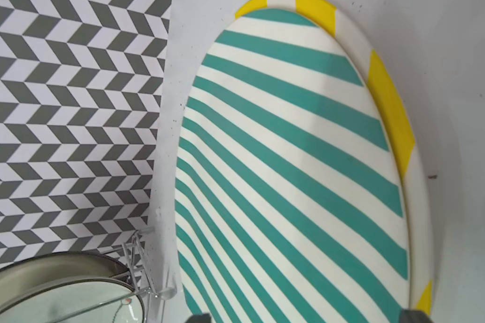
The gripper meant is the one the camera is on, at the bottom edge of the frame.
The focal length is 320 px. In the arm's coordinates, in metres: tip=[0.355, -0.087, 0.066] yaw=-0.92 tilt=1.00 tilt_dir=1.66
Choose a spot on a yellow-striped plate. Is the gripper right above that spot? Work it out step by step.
Yellow-striped plate: pixel (392, 113)
Where the gripper would land: (386, 278)
Error right in the image ≈ 0.002 m
Error up in the image ≈ 0.060 m
Image right, in the arm's axes = (cos(yaw), sin(yaw)) = (cos(-0.92), sin(-0.92)) = (0.606, -0.796)
Image up, in the arm's axes = (-sin(yaw), cos(yaw)) = (0.796, 0.606)
Move = error right · image right + error up · image up = 0.002 · (0.606, -0.796) + 0.060 · (0.796, 0.606) = (0.049, 0.035) m
Target = tip + move = (0.355, -0.087) + (0.049, 0.035) = (0.404, -0.052) m
Distance to move = √(0.049² + 0.035²) = 0.060 m
Lined up (within 0.02 m)? 0.060 ≥ 0.02, so no
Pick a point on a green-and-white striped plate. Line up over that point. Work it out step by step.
Green-and-white striped plate: pixel (294, 166)
Where the gripper would land: (386, 278)
Error right in the image ≈ -0.054 m
Error up in the image ≈ 0.038 m
Image right, in the arm's axes = (cos(yaw), sin(yaw)) = (cos(-0.92), sin(-0.92)) = (0.606, -0.796)
Image up, in the arm's axes = (-sin(yaw), cos(yaw)) = (0.796, 0.606)
Move = error right · image right + error up · image up = -0.054 · (0.606, -0.796) + 0.038 · (0.796, 0.606) = (-0.002, 0.066) m
Target = tip + move = (0.355, -0.087) + (-0.002, 0.066) = (0.353, -0.021) m
Distance to move = √((-0.002)² + 0.066²) = 0.066 m
Lined up to begin with (within 0.02 m)? 0.066 ≥ 0.02, so no
